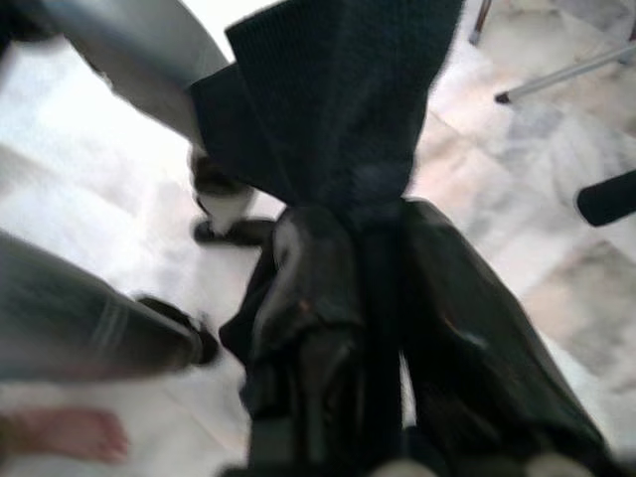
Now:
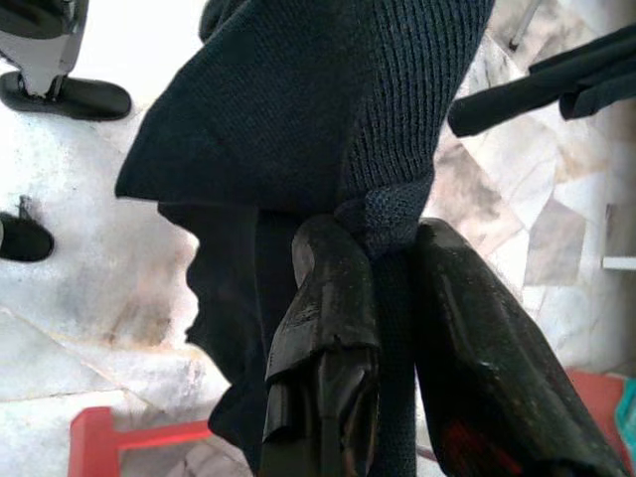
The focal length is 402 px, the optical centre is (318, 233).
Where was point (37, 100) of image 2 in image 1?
[219, 238]
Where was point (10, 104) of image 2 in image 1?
[199, 242]
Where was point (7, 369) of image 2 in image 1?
[180, 464]
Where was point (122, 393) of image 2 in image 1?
out of view
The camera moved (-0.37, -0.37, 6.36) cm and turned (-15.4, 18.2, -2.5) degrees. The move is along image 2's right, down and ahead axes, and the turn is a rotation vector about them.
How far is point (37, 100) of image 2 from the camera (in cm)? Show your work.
Same point in image 1: (219, 238)
Lens distortion: small
Corrected for the turn = (219, 238) rotated by (15.4, -18.2, 2.5) degrees = (61, 111)
Shift in x = 61 − 37 = 24 px
Pixels from centre = 61 − 318 = -257 px
Depth = (focal length × move right − pixels from centre × move ahead) / shift = (402 × (-0.37) − (-257) × 6.36) / 24 = (-148.74 − (-1634.52)) / 24 = 1485.78 / 24 = 61.9 cm
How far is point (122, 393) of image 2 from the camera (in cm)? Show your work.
Same point in image 1: out of view, so can't triangulate
Depth ≈ 72.1 cm
